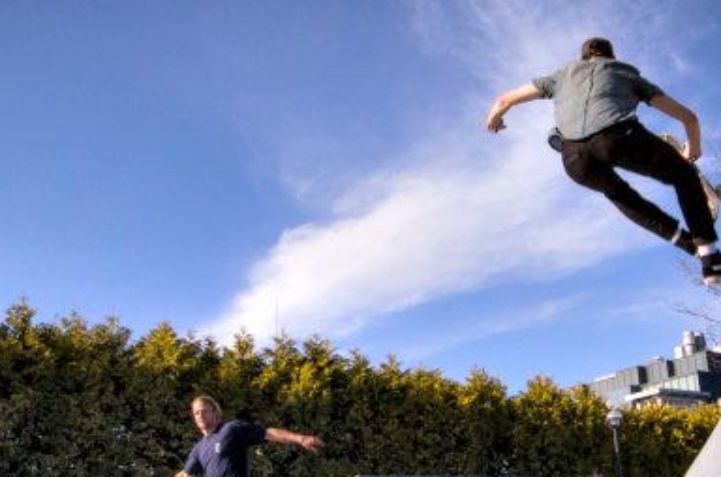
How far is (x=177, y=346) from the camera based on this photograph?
13400mm

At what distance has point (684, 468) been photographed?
62.7 ft

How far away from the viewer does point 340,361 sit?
1500 cm

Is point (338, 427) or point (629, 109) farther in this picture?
point (338, 427)

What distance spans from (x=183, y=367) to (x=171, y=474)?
1926 mm

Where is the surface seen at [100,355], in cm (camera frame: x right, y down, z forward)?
(-453, 206, 1247)

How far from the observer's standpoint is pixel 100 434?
12044 mm

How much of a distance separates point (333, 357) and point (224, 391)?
8.26 ft

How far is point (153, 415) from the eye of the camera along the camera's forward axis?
1258 centimetres

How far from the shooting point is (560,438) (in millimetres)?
17125

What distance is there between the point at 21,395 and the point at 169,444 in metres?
2.68

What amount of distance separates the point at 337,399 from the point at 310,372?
3.00 ft

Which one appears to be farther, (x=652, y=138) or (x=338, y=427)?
(x=338, y=427)

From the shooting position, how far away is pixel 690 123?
3994 millimetres

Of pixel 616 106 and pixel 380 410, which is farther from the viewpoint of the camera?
pixel 380 410

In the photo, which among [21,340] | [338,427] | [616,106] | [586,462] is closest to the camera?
[616,106]

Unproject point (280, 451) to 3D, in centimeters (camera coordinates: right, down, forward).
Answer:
(-155, 412, 1365)

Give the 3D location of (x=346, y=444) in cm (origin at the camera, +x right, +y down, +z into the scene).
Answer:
(-30, 424, 1458)

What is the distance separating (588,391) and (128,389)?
38.8ft

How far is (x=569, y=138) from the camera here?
12.5 ft

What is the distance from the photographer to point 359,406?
14800 mm

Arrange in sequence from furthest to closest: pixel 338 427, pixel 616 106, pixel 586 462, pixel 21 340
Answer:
1. pixel 586 462
2. pixel 338 427
3. pixel 21 340
4. pixel 616 106

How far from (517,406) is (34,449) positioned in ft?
34.2
